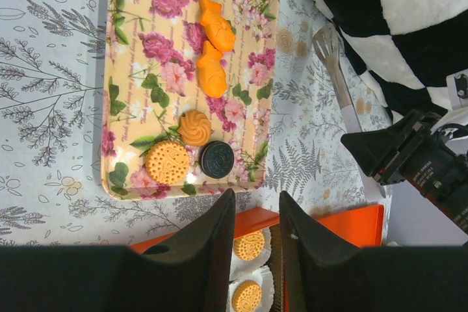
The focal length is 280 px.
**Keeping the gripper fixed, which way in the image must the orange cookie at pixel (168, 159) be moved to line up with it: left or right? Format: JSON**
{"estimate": "right"}

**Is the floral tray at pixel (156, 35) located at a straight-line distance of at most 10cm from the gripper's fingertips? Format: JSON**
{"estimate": false}

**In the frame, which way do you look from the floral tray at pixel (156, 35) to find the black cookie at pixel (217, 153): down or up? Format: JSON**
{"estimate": "down"}

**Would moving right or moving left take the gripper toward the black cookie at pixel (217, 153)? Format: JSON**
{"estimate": "left"}

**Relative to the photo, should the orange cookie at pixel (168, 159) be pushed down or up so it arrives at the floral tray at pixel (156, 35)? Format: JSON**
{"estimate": "up"}

